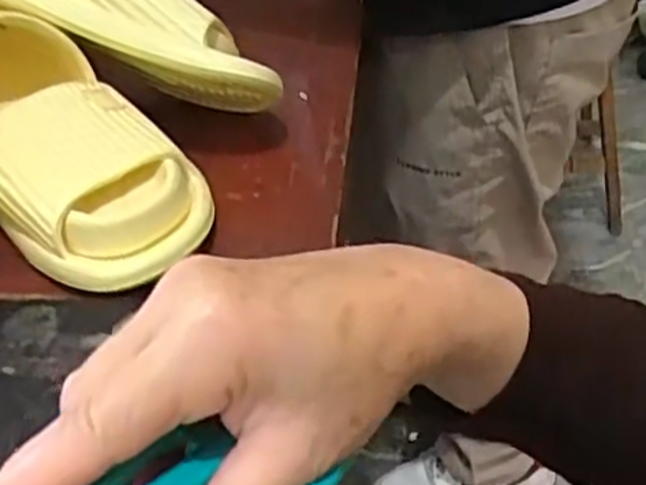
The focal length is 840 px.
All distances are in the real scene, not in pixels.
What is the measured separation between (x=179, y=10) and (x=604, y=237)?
1.512 m

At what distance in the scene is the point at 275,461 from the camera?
23.4 cm

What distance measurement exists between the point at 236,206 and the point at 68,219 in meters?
0.103

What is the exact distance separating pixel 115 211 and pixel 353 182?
372 mm

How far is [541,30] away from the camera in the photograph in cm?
66.3

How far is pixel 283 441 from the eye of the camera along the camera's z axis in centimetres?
23.4

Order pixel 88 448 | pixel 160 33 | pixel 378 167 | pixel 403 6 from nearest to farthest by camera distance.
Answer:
pixel 88 448 → pixel 160 33 → pixel 403 6 → pixel 378 167

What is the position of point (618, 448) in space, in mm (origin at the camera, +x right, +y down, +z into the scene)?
(121, 84, 340)

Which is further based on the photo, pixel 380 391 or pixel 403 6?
pixel 403 6

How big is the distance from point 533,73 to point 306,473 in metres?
0.535

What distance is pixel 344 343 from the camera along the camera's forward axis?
0.236 m

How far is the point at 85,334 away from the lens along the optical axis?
42.1 cm

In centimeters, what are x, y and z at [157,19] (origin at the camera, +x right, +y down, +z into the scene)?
(-9.5, -12.9, 49.3)

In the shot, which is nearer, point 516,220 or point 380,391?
point 380,391

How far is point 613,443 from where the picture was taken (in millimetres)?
339

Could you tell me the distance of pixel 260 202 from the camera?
51.2 centimetres

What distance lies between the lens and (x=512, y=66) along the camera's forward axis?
667mm

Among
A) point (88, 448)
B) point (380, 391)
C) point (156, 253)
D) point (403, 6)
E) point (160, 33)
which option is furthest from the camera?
point (403, 6)

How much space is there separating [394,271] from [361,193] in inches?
21.68

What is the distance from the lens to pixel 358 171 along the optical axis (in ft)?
2.579

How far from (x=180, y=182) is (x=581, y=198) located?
1.578 m

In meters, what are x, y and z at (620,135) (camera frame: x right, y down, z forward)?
(0.753, -0.269, 2.083)

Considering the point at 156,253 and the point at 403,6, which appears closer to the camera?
the point at 156,253
